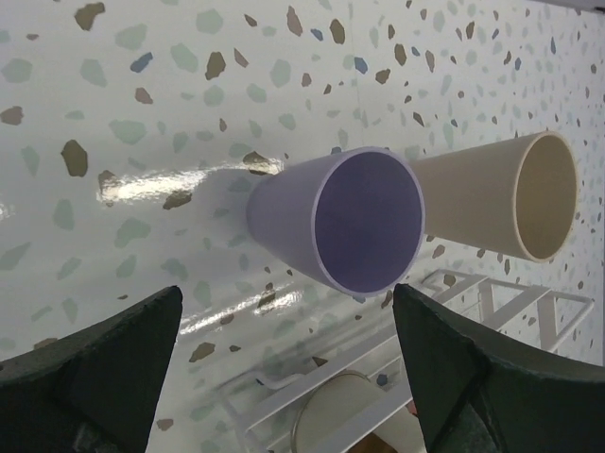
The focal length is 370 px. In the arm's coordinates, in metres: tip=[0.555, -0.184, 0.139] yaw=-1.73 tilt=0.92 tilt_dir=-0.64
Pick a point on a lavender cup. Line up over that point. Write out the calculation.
Lavender cup: at (364, 222)
Spot straight below the gripper: (203, 256)
Offset right in the image ≈ 0.086 m
Offset up in the image ≈ 0.024 m
Image right, in the arm's axes = (cos(yaw), sin(yaw)) = (cos(-1.73), sin(-1.73)) = (-0.159, -0.987)
Image up, in the arm's axes = (-sin(yaw), cos(yaw)) = (0.987, -0.159)
Move = offset right · image right + offset up · image up = 0.086 · (-0.159, -0.987) + 0.024 · (0.987, -0.159) = (0.010, -0.089) m
Target = tip + move = (0.555, -0.184) + (0.010, -0.089) = (0.565, -0.273) m
Distance to move = √(0.010² + (-0.089)²) = 0.090 m
Already lined up (within 0.02 m)? 0.090 ≥ 0.02, so no
